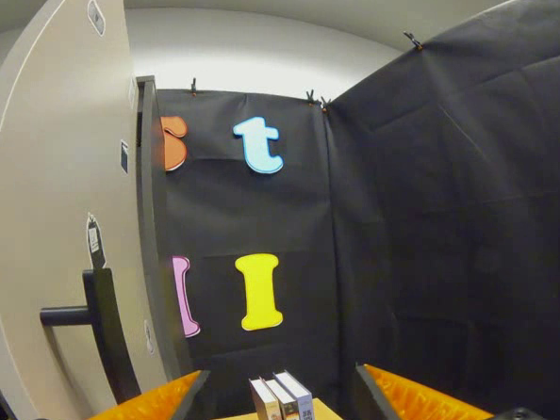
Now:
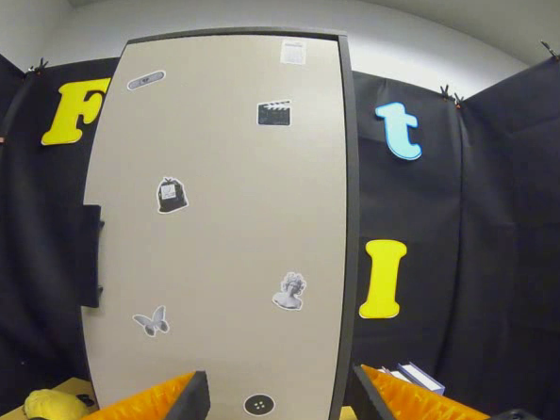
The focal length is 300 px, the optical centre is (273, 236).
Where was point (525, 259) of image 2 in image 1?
[399, 254]
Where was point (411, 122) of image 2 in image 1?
[272, 135]
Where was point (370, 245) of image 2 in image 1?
[239, 261]
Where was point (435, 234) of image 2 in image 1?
[308, 241]
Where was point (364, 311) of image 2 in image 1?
[246, 323]
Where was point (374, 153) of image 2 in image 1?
[234, 172]
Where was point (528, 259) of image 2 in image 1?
[402, 254]
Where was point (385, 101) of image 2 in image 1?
[244, 117]
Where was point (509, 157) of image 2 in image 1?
[373, 156]
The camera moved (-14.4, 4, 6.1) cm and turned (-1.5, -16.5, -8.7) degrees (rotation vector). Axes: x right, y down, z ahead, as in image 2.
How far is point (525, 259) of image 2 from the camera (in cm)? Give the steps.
In image 1: (399, 254)
Lens distortion: too large to triangulate
Depth by eye ≈ 65.7 cm
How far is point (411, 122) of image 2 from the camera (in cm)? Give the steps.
In image 1: (272, 135)
Lens distortion: too large to triangulate
Depth by eye ≈ 95.8 cm
